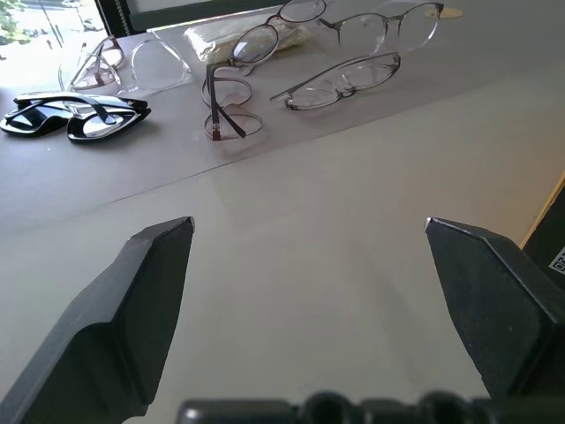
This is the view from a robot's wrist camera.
Operator: Which is nearest the camera out of the point at (69, 203) and the point at (316, 238)?
Robot: point at (316, 238)
Operator: which of the point at (43, 208) and the point at (416, 379) does the camera see from farther away
Robot: point at (43, 208)
Operator: At what distance from the camera does the point at (11, 299) appear? Give it in cm.
Robot: 16.3
